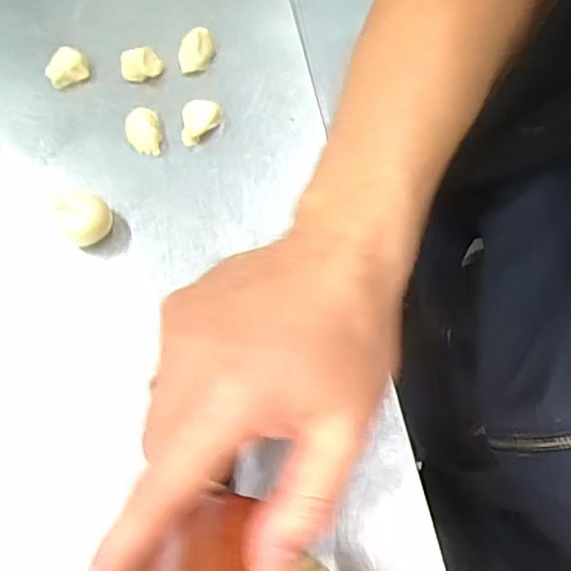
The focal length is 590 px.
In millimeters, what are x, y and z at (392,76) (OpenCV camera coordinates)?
(49, -95, 269)

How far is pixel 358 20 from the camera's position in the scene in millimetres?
1690

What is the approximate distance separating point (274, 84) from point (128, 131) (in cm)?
10.6

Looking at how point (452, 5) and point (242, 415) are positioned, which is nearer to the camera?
point (242, 415)

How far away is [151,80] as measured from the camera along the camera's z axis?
0.404 meters

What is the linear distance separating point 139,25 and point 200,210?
6.10 inches

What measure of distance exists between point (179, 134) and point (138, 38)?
0.292 ft

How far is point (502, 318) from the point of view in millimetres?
337

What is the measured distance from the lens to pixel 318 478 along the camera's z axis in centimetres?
21.8

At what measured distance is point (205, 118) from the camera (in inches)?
15.33

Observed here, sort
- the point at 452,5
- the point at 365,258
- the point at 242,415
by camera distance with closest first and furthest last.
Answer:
the point at 242,415, the point at 365,258, the point at 452,5

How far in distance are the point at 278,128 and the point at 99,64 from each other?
0.135m

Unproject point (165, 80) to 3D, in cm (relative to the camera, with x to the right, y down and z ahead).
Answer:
(-8.3, -14.2, 40.8)

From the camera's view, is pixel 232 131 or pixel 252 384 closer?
pixel 252 384

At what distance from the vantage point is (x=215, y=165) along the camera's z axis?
388 millimetres

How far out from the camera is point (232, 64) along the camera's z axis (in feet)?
1.345

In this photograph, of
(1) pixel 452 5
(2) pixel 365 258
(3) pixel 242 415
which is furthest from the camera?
(1) pixel 452 5

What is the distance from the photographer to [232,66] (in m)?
0.410

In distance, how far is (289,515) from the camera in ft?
0.706

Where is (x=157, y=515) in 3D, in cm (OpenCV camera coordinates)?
(-4.5, 8.1, 20.7)

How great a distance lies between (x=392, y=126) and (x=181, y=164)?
0.580 ft

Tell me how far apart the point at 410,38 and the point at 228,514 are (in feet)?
0.728

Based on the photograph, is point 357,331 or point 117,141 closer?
point 357,331
